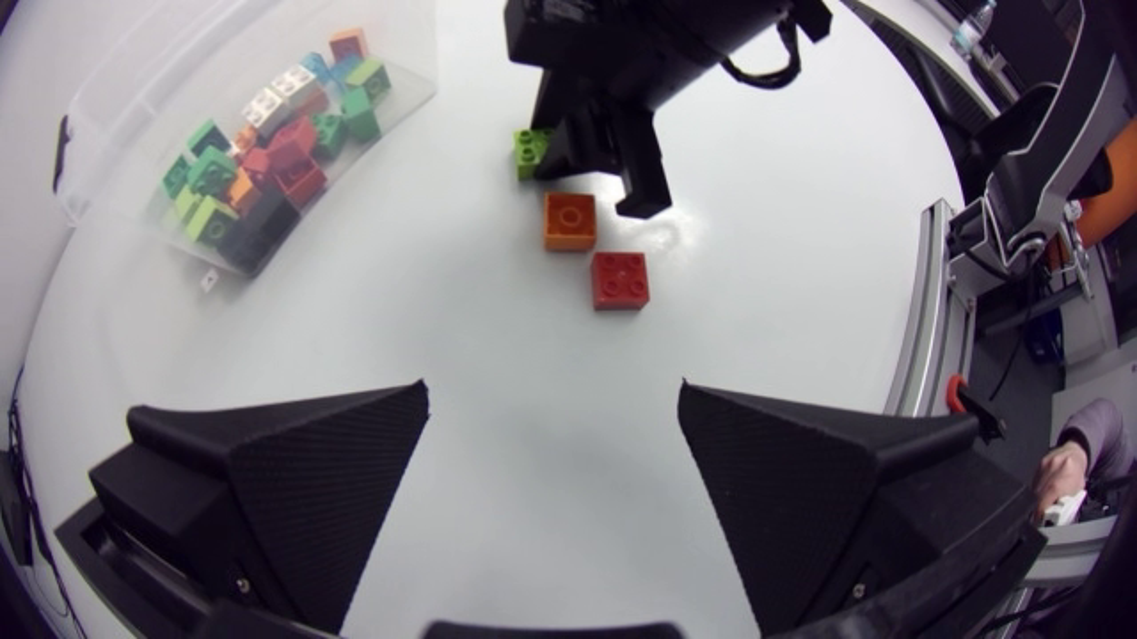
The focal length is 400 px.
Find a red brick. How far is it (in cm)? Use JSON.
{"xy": [620, 279], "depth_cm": 23.9}
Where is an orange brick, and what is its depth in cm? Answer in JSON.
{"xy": [569, 220], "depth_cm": 25.7}
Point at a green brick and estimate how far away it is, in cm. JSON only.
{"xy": [530, 149], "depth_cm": 26.6}
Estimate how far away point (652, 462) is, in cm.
22.2
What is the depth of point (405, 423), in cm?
9.1
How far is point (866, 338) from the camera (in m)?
0.255
